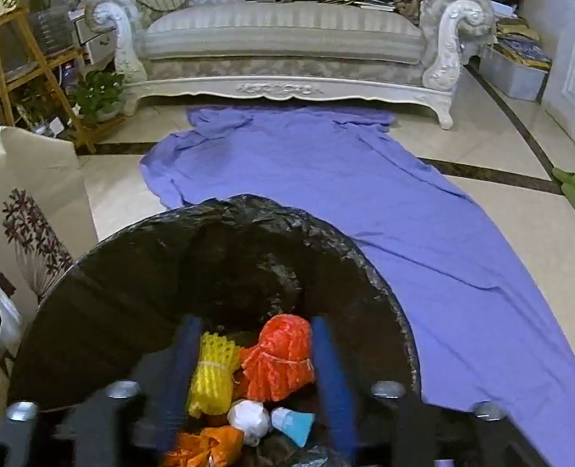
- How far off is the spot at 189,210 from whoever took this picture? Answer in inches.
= 10.7
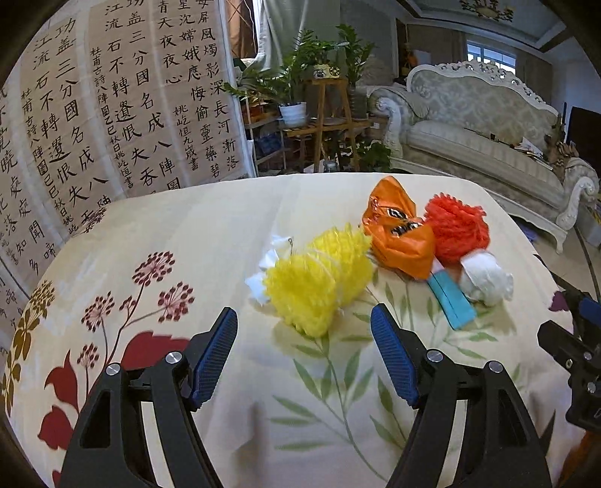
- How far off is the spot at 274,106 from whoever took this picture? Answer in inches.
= 48.3
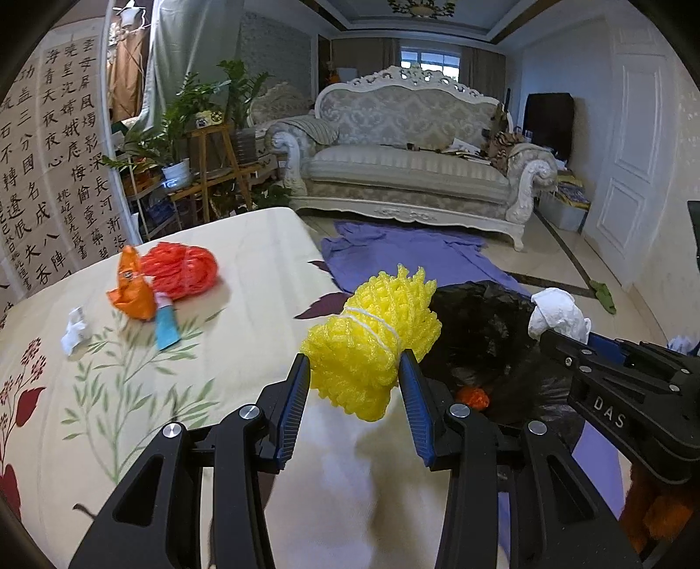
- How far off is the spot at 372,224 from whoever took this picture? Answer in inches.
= 66.8
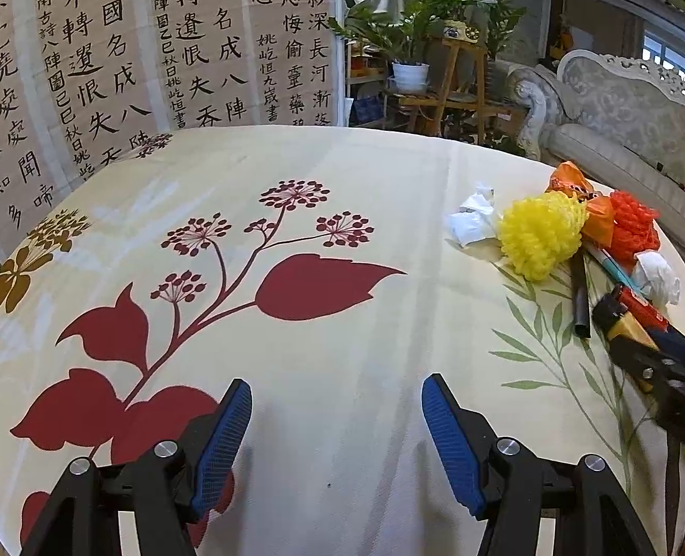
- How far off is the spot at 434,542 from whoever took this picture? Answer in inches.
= 3.4
